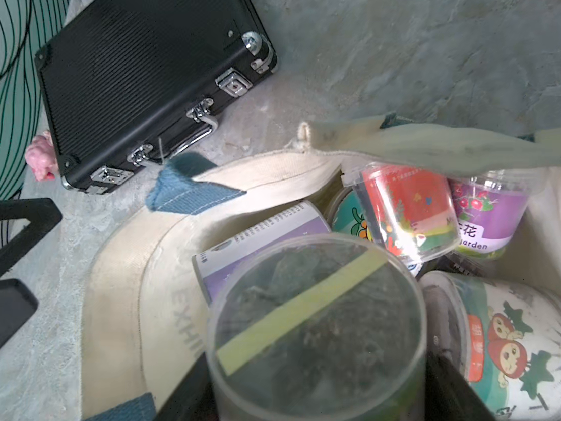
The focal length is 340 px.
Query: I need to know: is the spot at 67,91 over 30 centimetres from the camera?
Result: Yes
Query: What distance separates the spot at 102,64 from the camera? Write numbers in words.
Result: Forty-five centimetres
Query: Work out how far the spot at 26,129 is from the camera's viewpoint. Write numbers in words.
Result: Sixty-three centimetres
